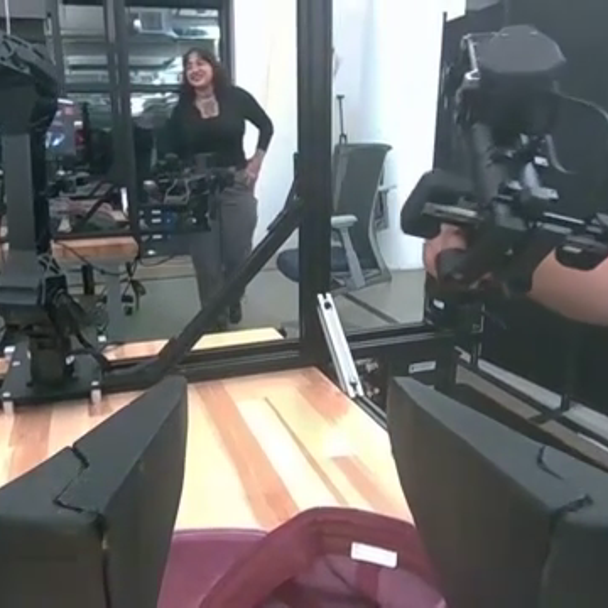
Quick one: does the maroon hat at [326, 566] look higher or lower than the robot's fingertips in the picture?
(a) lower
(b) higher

(a)

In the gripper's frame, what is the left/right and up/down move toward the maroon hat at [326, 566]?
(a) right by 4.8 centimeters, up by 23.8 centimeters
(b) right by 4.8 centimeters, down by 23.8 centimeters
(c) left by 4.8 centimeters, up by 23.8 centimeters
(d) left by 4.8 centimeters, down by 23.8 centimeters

(b)

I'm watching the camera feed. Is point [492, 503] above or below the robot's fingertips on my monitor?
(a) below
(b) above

(a)

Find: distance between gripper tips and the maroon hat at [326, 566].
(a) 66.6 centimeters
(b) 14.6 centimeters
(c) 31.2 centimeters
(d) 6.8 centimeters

(c)

